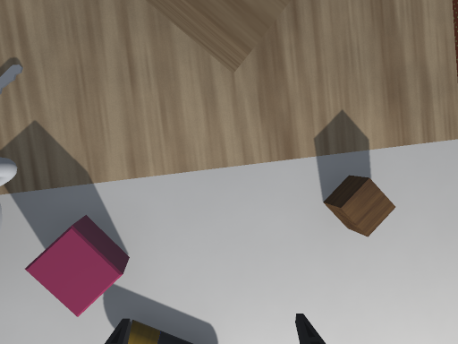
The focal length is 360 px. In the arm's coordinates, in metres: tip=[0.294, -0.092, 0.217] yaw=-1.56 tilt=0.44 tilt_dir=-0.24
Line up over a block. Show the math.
Block: pixel (80, 265)
Spot straight below the gripper: (192, 239)
Gap right in the image ≈ -0.066 m
Gap up in the image ≈ -0.003 m
Image right, in the arm's axes = (cos(yaw), sin(yaw)) = (cos(-1.56), sin(-1.56)) = (0.011, -1.000)
Image up, in the arm's axes = (-sin(yaw), cos(yaw)) = (1.000, 0.011)
Move = gap right × image right + gap up × image up = -0.066 × (0.011, -1.000) + (-0.003) × (1.000, 0.011) = (-0.004, 0.066) m
Goal = tip + move = (0.294, -0.092) + (-0.004, 0.066) = (0.290, -0.026) m
Length of the move = √((-0.004)² + 0.066²) = 0.066 m
Already lined up (within 0.02 m)? 0.066 ≥ 0.02, so no
